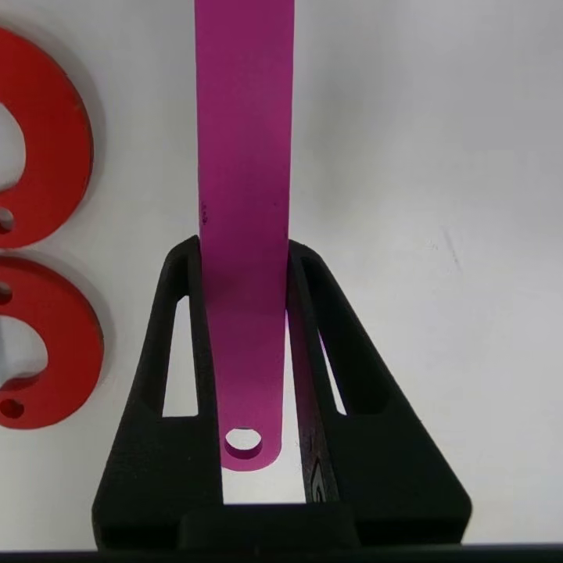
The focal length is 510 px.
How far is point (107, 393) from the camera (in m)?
0.206
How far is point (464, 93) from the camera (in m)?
0.163
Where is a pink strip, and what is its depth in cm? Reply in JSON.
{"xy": [242, 26], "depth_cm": 10.1}
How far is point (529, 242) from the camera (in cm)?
18.4
